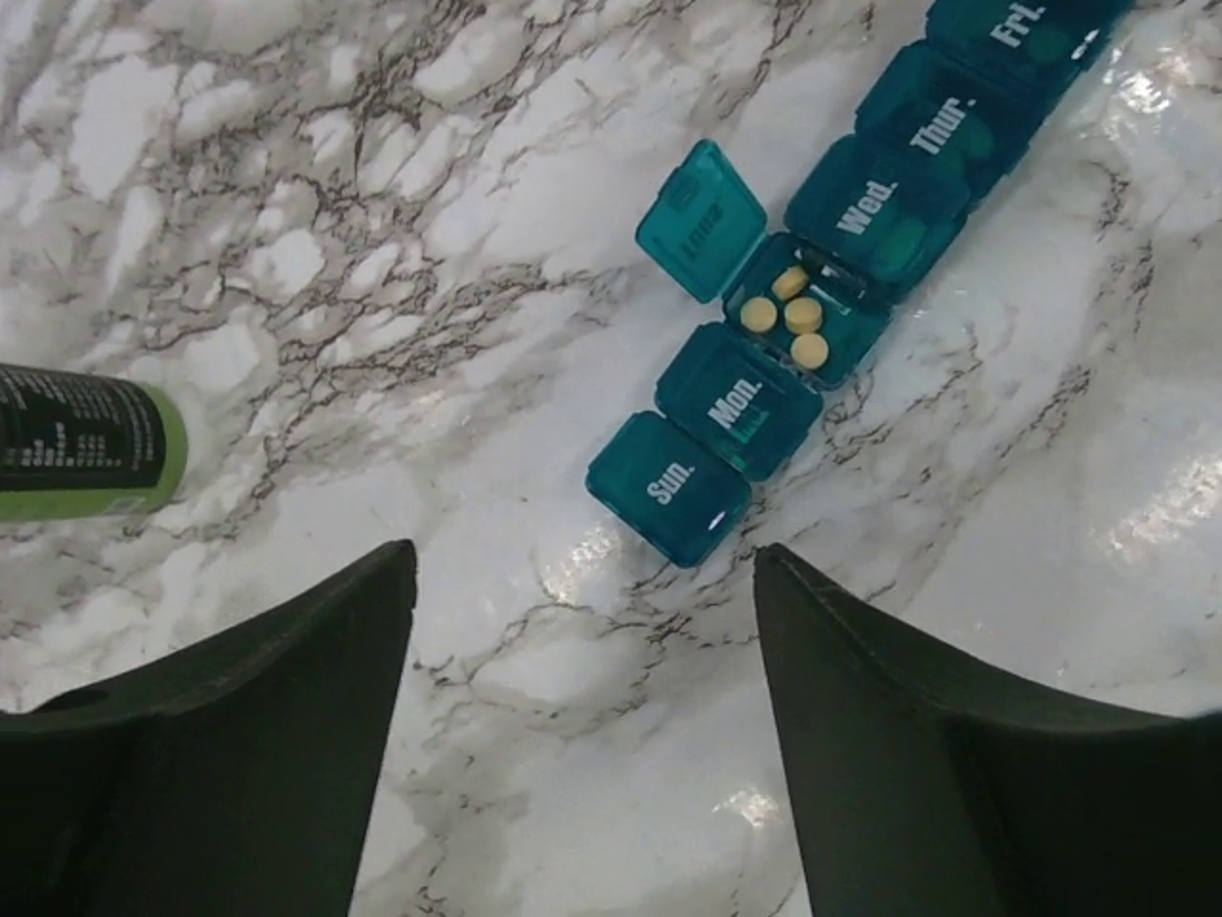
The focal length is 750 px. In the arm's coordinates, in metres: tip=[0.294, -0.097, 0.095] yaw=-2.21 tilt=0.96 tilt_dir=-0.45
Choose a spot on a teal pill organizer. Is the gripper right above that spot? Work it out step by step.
Teal pill organizer: at (680, 497)
Where the gripper would land: (643, 549)
Offset right in the image ≈ 0.010 m
Offset up in the image ≈ 0.014 m
Image right, in the arm's axes = (cos(yaw), sin(yaw)) = (cos(-2.21), sin(-2.21)) = (-0.597, -0.803)
Image up, in the arm's axes = (-sin(yaw), cos(yaw)) = (0.803, -0.597)
Move = offset right · image right + offset up · image up = 0.010 · (-0.597, -0.803) + 0.014 · (0.803, -0.597) = (0.005, -0.016) m
Target = tip + move = (0.294, -0.097) + (0.005, -0.016) = (0.299, -0.113) m
Distance to move = √(0.005² + (-0.016)²) = 0.017 m
Lined up (within 0.02 m)? 0.017 < 0.02, so yes
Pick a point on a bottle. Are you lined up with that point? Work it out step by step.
Bottle: at (90, 444)
Where the gripper would land: (643, 549)
Offset right in the image ≈ -0.177 m
Offset up in the image ≈ 0.032 m
Image right, in the arm's axes = (cos(yaw), sin(yaw)) = (cos(-2.21), sin(-2.21)) = (-0.597, -0.803)
Image up, in the arm's axes = (-sin(yaw), cos(yaw)) = (0.803, -0.597)
Move = offset right · image right + offset up · image up = -0.177 · (-0.597, -0.803) + 0.032 · (0.803, -0.597) = (0.131, 0.123) m
Target = tip + move = (0.294, -0.097) + (0.131, 0.123) = (0.425, 0.026) m
Distance to move = √(0.131² + 0.123²) = 0.180 m
Lined up (within 0.02 m)? 0.180 ≥ 0.02, so no
